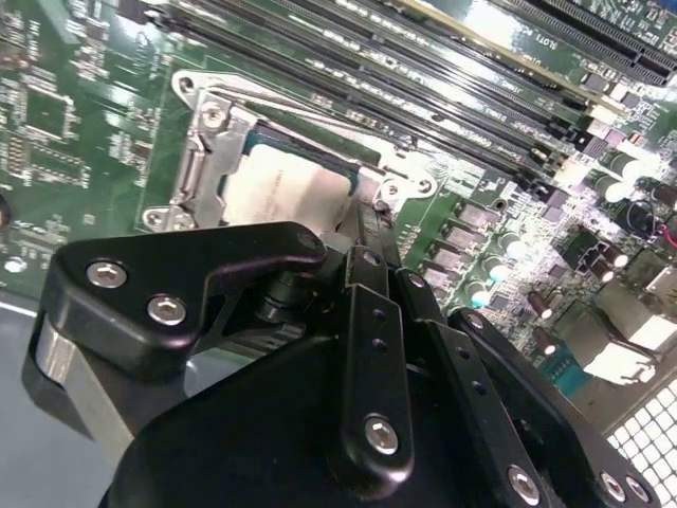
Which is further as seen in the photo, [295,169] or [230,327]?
[295,169]

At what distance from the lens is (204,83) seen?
146 millimetres

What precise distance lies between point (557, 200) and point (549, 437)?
0.09m

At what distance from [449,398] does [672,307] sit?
144mm

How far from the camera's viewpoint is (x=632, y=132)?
0.15m

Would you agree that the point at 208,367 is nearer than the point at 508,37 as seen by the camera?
No

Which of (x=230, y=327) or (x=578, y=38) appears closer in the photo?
(x=230, y=327)

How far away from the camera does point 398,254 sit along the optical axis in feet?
0.47

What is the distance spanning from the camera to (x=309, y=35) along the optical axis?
13.8 centimetres

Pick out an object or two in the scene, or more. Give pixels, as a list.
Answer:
- brushed metal ring (55, 372)

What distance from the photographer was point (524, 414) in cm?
9.9

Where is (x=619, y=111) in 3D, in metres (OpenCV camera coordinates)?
(0.085, -0.042, 0.125)

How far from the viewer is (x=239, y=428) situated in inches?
2.43

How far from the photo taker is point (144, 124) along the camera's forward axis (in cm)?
15.5

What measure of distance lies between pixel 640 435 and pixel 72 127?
255 mm

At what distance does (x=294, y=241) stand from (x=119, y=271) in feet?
0.15

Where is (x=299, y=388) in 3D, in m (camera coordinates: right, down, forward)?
(-0.007, 0.024, 0.074)

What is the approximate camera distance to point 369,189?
0.16 metres
